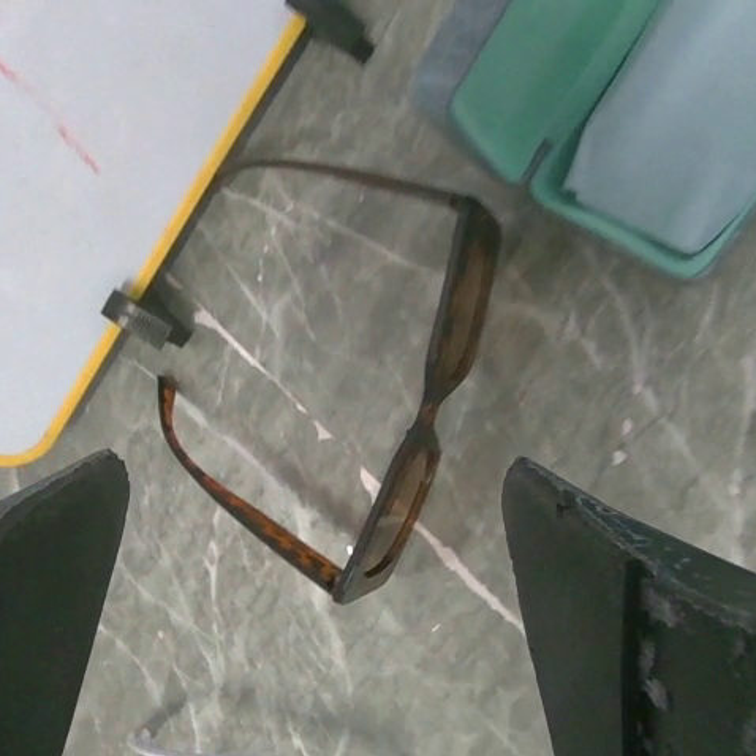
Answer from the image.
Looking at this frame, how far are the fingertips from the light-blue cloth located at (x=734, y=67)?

roughly 186 millimeters

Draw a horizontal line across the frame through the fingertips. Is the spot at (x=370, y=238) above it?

yes

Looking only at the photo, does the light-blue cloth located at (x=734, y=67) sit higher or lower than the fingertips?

higher

